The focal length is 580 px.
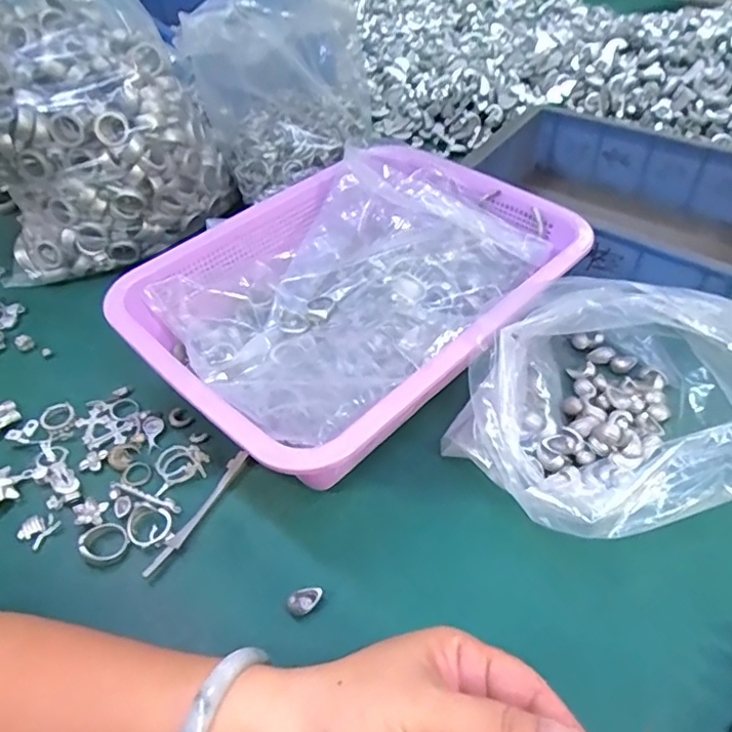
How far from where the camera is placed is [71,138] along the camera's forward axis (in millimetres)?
458

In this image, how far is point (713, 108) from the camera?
1.935 ft

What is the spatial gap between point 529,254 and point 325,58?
0.911 feet

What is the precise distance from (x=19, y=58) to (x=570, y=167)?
50.5 cm

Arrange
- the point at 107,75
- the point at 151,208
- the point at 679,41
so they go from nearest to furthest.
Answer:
the point at 107,75, the point at 151,208, the point at 679,41

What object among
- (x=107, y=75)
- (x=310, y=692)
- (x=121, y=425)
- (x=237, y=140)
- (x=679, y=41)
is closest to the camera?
(x=310, y=692)

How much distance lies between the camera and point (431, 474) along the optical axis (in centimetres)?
38.6

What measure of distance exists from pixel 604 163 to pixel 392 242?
0.891ft

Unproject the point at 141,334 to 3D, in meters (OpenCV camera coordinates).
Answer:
(-0.144, -0.020, 0.374)

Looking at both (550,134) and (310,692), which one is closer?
(310,692)

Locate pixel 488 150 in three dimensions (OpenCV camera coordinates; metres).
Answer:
(0.113, -0.198, 0.535)

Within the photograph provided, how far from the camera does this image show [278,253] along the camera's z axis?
47.8 cm

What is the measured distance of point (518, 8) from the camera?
927mm

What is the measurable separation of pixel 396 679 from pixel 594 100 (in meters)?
0.618

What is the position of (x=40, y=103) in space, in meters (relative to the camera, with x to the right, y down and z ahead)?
(-0.248, -0.200, 0.444)

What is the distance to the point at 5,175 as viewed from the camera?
0.498 meters

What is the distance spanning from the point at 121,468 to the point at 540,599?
0.915 feet

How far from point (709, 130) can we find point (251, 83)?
0.460 metres

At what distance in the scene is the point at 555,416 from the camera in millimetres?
400

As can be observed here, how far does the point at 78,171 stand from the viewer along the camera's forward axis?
1.549 feet

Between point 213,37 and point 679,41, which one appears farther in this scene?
point 679,41

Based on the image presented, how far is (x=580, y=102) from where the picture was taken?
63.1cm

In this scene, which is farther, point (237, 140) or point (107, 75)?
point (237, 140)
